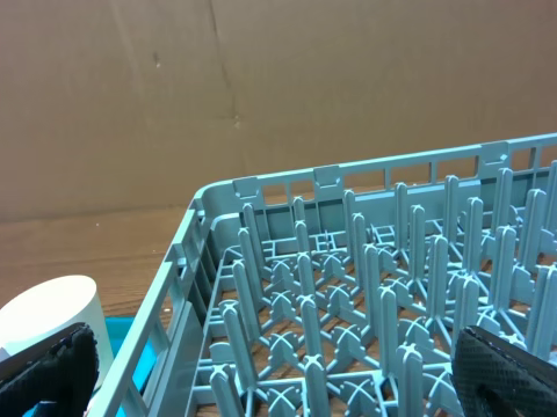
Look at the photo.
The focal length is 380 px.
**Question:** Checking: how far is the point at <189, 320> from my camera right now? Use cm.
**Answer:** 31.0

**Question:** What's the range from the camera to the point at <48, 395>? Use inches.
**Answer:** 3.0

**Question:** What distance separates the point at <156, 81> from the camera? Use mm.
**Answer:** 580

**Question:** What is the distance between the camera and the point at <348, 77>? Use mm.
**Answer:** 548

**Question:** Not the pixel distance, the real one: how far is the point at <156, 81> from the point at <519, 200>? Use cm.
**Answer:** 52.4

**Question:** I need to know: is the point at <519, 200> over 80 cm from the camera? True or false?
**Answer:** false

